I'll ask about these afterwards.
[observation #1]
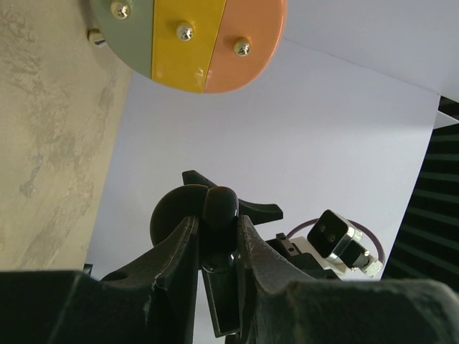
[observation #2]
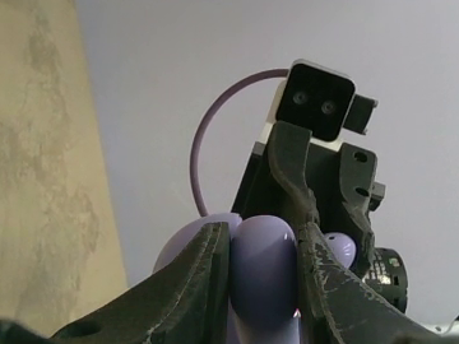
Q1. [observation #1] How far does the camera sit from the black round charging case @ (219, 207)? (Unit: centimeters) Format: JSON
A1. {"value_cm": 14.2}

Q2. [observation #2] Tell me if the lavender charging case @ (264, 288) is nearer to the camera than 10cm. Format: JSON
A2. {"value": false}

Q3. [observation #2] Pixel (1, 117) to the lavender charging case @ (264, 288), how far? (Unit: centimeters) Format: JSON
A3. {"value_cm": 41.2}

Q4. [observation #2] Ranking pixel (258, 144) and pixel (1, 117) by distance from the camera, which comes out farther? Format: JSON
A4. {"value": "pixel (1, 117)"}

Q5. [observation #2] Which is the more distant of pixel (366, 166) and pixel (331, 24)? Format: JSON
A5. {"value": "pixel (331, 24)"}

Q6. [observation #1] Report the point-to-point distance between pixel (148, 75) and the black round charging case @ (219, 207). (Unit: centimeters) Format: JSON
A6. {"value_cm": 34.3}

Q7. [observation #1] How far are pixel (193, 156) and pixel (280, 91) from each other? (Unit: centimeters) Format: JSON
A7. {"value_cm": 30.5}

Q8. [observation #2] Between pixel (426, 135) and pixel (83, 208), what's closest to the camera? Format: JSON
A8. {"value": "pixel (83, 208)"}

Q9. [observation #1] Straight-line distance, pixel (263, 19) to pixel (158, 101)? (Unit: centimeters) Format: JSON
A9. {"value_cm": 45.7}

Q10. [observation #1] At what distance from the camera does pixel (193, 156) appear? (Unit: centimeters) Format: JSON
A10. {"value_cm": 75.5}

